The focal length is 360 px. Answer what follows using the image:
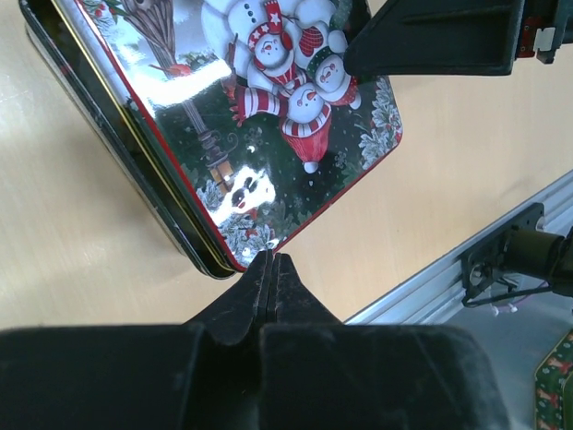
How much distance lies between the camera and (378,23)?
176 mm

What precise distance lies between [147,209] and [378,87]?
0.172m

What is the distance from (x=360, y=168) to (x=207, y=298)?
0.479 feet

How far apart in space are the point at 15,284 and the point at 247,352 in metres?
0.211

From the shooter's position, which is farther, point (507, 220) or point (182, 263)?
point (507, 220)

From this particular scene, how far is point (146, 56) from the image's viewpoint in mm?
156

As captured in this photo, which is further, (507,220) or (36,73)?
(507,220)

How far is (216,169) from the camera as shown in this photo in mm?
184

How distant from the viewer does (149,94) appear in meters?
0.159

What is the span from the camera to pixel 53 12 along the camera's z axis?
0.482 ft

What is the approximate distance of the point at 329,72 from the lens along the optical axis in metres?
0.213

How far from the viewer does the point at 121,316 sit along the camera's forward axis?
9.34 inches

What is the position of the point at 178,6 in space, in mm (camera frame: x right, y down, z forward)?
(-48, -92, 160)

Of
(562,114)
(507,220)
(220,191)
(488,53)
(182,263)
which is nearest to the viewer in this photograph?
(488,53)

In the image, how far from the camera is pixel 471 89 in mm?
401

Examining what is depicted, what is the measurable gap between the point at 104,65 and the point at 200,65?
1.64 inches

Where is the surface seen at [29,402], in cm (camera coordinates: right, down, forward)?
(-2.2, 1.6, 3.0)

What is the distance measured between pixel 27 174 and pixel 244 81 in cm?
13.0

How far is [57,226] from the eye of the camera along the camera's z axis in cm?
20.9

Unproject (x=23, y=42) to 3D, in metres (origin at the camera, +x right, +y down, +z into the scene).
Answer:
(-0.136, -0.089, 0.186)

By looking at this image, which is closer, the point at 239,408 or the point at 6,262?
the point at 239,408

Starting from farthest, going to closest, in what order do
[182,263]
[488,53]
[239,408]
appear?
[182,263] > [488,53] > [239,408]

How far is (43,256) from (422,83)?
0.348 metres
